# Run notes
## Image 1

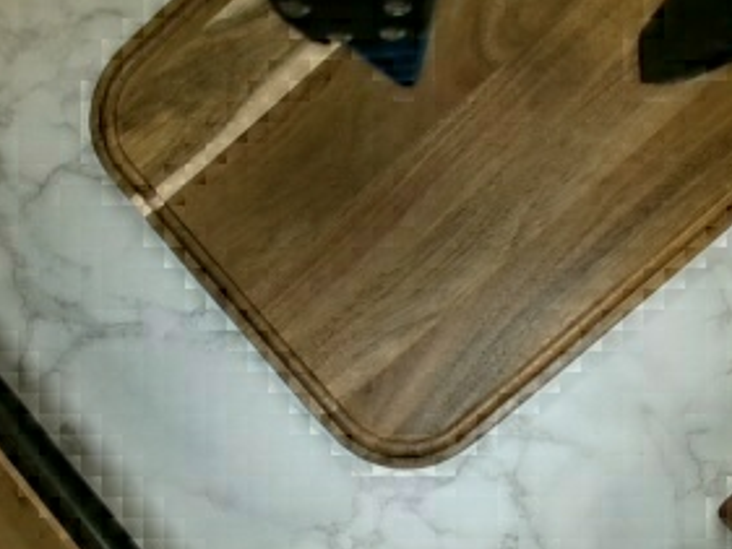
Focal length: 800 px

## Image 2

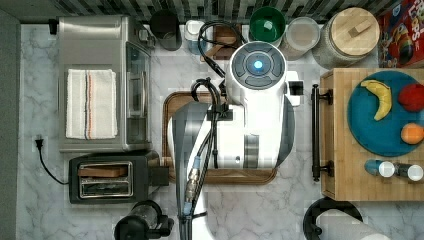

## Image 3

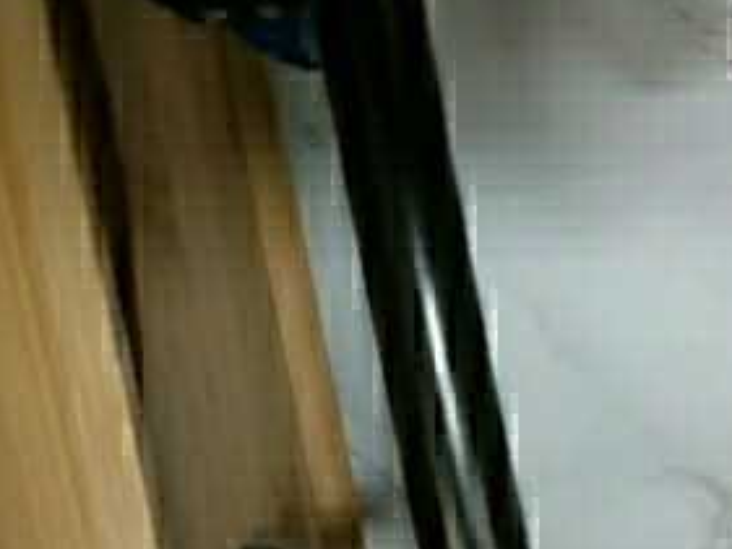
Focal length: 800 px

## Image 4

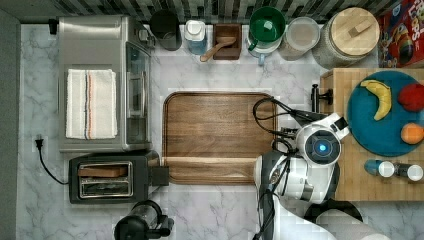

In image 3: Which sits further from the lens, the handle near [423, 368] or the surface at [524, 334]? surface at [524, 334]
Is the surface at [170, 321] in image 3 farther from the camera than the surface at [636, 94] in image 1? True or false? False.
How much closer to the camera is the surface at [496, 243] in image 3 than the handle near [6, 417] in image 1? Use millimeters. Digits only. 162
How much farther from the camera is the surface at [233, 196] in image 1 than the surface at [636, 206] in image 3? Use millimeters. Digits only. 245
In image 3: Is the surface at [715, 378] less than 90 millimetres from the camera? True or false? False.
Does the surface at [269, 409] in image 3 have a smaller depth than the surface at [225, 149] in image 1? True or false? True.
